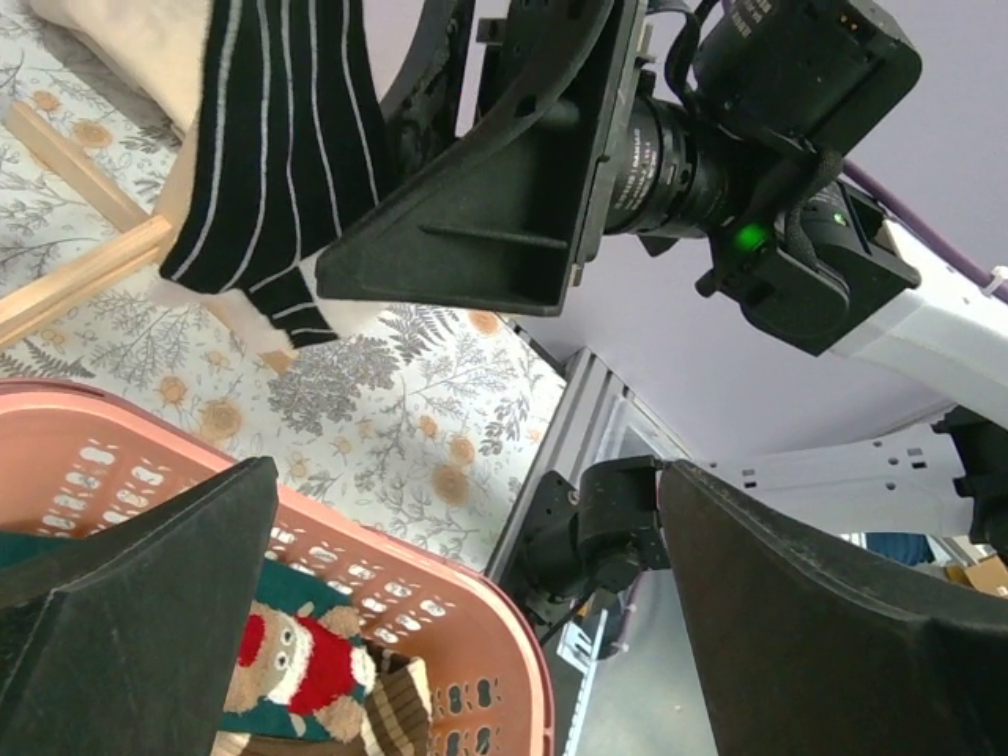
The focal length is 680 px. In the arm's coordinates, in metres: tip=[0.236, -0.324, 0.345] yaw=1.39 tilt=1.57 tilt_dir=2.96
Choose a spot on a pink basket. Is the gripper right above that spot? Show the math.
Pink basket: at (18, 455)
Going straight down, the gripper lands at: (102, 742)
Gap right in the picture ≈ -0.090 m
Gap up in the picture ≈ 0.068 m
Picture right, in the arm's axes = (cos(yaw), sin(yaw)) = (cos(1.39), sin(1.39)) = (0.180, 0.984)
Picture up, in the arm's axes = (-sin(yaw), cos(yaw)) = (-0.984, 0.180)
Move = gap right × picture right + gap up × picture up = -0.090 × (0.180, 0.984) + 0.068 × (-0.984, 0.180) = (-0.083, -0.076) m
Target = tip + move = (0.236, -0.324) + (-0.083, -0.076) = (0.153, -0.400) m
Distance to move = √((-0.083)² + (-0.076)²) = 0.113 m
Lined up (within 0.02 m)? 0.113 ≥ 0.02, so no
